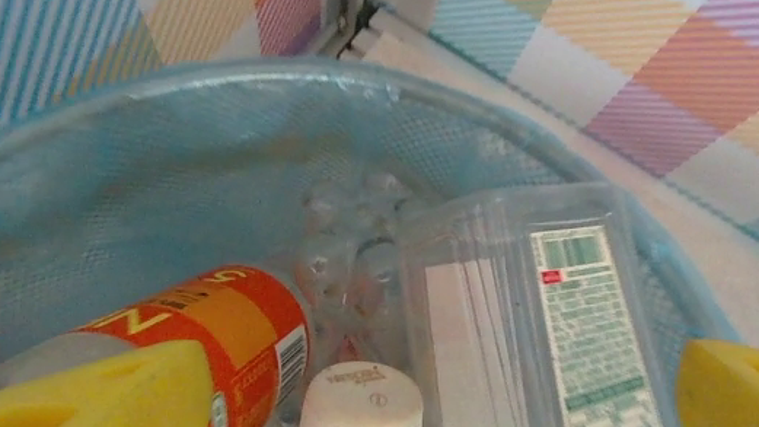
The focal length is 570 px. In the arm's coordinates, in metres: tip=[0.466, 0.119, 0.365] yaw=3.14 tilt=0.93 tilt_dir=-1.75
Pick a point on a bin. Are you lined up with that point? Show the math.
Bin: at (200, 95)
Spot straight below the gripper: (386, 395)
Offset right in the picture ≈ -0.061 m
Offset up in the picture ≈ 0.086 m
Picture right, in the arm's axes = (cos(yaw), sin(yaw)) = (cos(3.14), sin(3.14)) = (-1.000, 0.002)
Picture up, in the arm's axes = (-sin(yaw), cos(yaw)) = (-0.002, -1.000)
Move = offset right * picture right + offset up * picture up = -0.061 * (-1.000, 0.002) + 0.086 * (-0.002, -1.000) = (0.061, -0.086) m
Goal = tip + move = (0.466, 0.119) + (0.061, -0.086) = (0.527, 0.033) m
Length of the move = sqrt(0.061^2 + (-0.086)^2) = 0.105 m
Lined up (within 0.02 m)? 0.105 >= 0.02, so no
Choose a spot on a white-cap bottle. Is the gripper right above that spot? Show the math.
White-cap bottle: at (360, 421)
Spot straight below the gripper: (386, 395)
Offset right in the picture ≈ -0.007 m
Offset up in the picture ≈ -0.006 m
Picture right, in the arm's axes = (cos(yaw), sin(yaw)) = (cos(3.14), sin(3.14)) = (-1.000, 0.002)
Picture up, in the arm's axes = (-sin(yaw), cos(yaw)) = (-0.002, -1.000)
Move = offset right * picture right + offset up * picture up = -0.007 * (-1.000, 0.002) + (-0.006) * (-0.002, -1.000) = (0.007, 0.006) m
Goal = tip + move = (0.466, 0.119) + (0.007, 0.006) = (0.473, 0.125) m
Length of the move = sqrt(0.007^2 + 0.006^2) = 0.009 m
Lined up (within 0.02 m)? 0.009 < 0.02, so yes
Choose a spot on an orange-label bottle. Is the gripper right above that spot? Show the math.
Orange-label bottle: at (236, 335)
Spot straight below the gripper: (386, 395)
Offset right in the picture ≈ -0.042 m
Offset up in the picture ≈ 0.018 m
Picture right, in the arm's axes = (cos(yaw), sin(yaw)) = (cos(3.14), sin(3.14)) = (-1.000, 0.002)
Picture up, in the arm's axes = (-sin(yaw), cos(yaw)) = (-0.002, -1.000)
Move = offset right * picture right + offset up * picture up = -0.042 * (-1.000, 0.002) + 0.018 * (-0.002, -1.000) = (0.042, -0.018) m
Goal = tip + move = (0.466, 0.119) + (0.042, -0.018) = (0.508, 0.101) m
Length of the move = sqrt(0.042^2 + (-0.018)^2) = 0.046 m
Lined up (within 0.02 m)? 0.046 >= 0.02, so no
